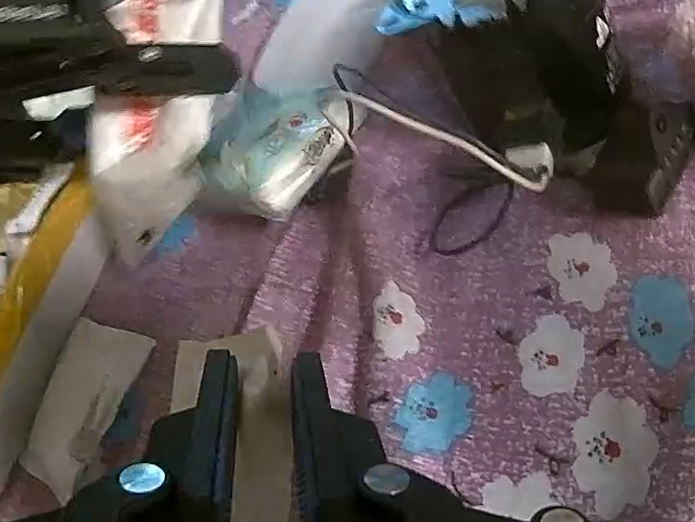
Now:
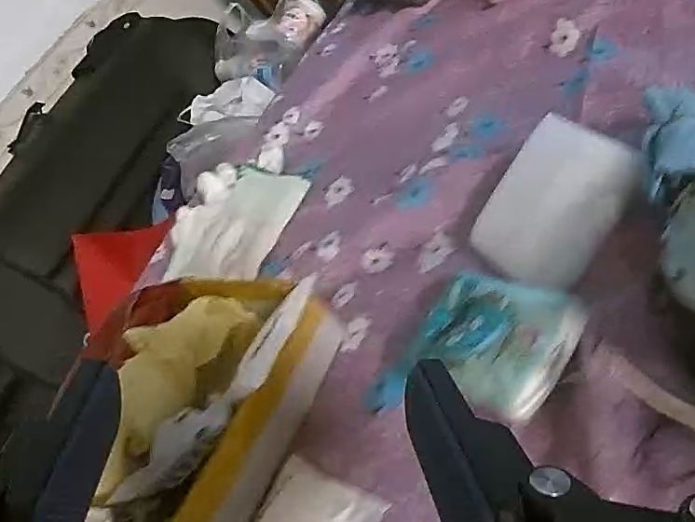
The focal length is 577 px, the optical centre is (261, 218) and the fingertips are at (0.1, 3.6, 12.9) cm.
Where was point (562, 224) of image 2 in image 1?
[333, 35]
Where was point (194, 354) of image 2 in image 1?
out of view
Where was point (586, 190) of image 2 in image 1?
[356, 0]
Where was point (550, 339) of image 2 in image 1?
[313, 123]
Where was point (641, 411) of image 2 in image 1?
[424, 192]
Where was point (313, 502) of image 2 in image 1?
[90, 358]
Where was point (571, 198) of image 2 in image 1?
[341, 10]
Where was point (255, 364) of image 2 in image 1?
[31, 211]
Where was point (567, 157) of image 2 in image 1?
out of view
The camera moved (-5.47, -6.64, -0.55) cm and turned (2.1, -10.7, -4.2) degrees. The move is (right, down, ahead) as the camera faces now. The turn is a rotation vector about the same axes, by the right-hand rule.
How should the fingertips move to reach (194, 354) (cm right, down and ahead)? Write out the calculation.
Match in image 1: out of view, so can't triangulate
Depth ≈ 32.6 cm
Right of the camera ≈ -3.9 cm
Down from the camera ≈ 7.9 cm
Offset = (right, down, depth) - fingertips = (-3.9, 7.9, 32.6) - (0.1, 3.6, 12.9) = (-4.0, 4.3, 19.7) cm
Between the fingers? no
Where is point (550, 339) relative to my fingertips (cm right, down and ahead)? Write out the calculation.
Match in image 1: (313, 123)
Lens distortion: too large to triangulate
Depth ≈ 19.2 cm
Right of the camera ≈ 10.7 cm
Down from the camera ≈ 4.5 cm
Offset = (right, down, depth) - fingertips = (10.7, 4.5, 19.2) - (0.1, 3.6, 12.9) = (10.6, 0.9, 6.3) cm
Between the fingers? no
